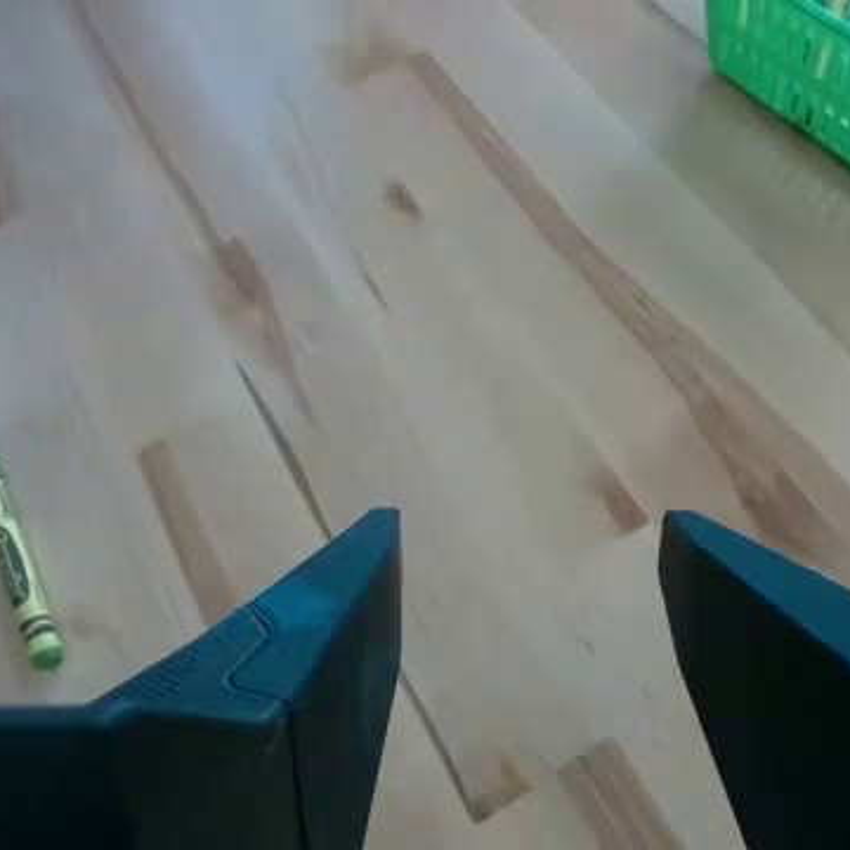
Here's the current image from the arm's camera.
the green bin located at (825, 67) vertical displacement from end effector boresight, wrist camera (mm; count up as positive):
+77
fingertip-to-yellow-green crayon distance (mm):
210
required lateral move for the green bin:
right
